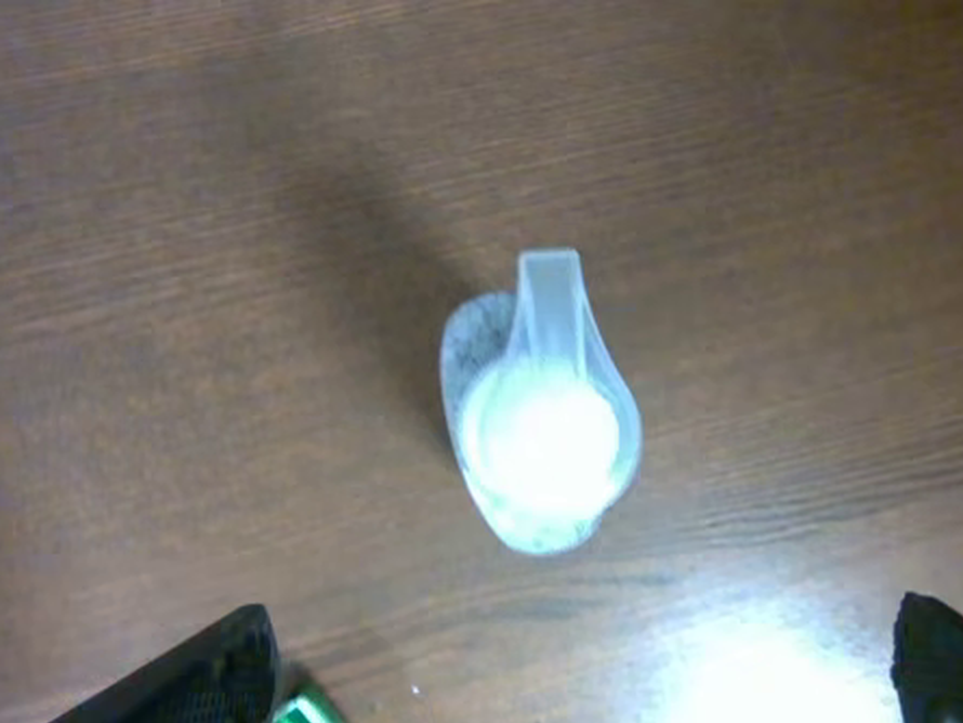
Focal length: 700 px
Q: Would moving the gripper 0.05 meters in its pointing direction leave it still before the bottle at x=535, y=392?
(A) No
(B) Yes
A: B
